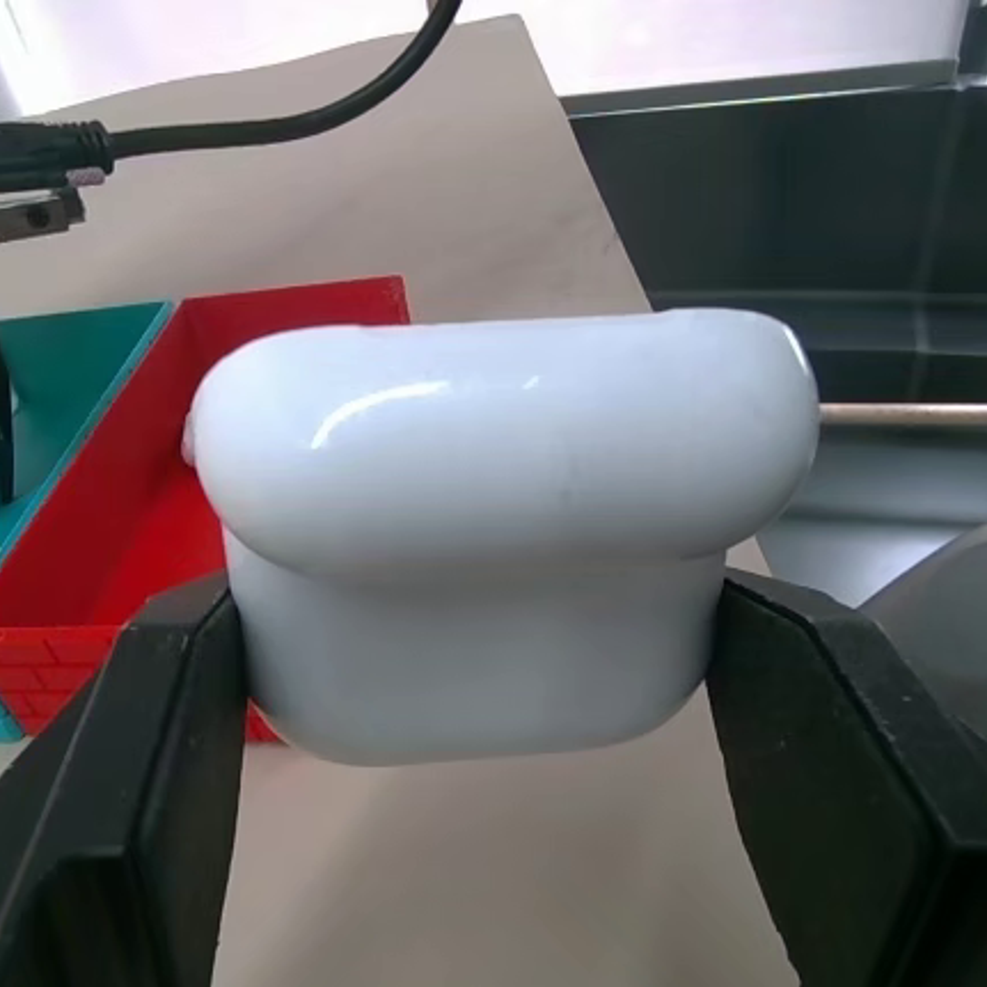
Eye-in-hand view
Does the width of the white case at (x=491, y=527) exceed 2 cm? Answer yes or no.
Yes.
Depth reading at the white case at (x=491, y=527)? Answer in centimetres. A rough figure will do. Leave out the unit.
7
